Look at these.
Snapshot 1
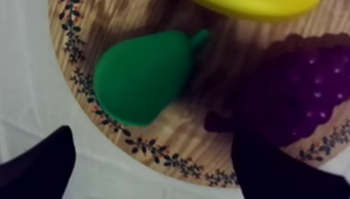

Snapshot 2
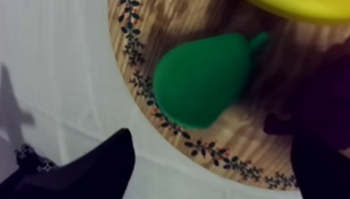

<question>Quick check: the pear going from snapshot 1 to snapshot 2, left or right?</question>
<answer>right</answer>
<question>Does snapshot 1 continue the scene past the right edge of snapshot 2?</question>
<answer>yes</answer>
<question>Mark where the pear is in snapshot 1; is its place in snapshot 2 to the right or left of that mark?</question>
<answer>right</answer>
